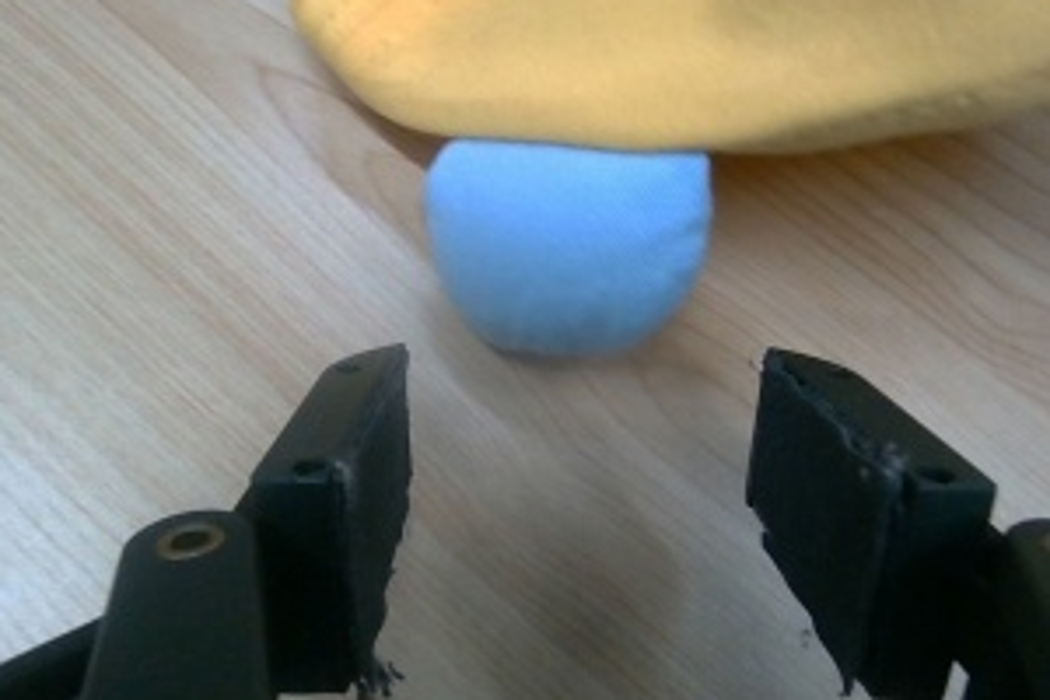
**I need the width of the blue ball near (572,246). Give it in centimetres. Digits only.**
4.2

**From this vantage point, how far off is the blue ball near (572,246) in centimetres? Digits only.**
11.0

**The cloth near (782,36) — depth in centimetres? Digits only.**
9.7

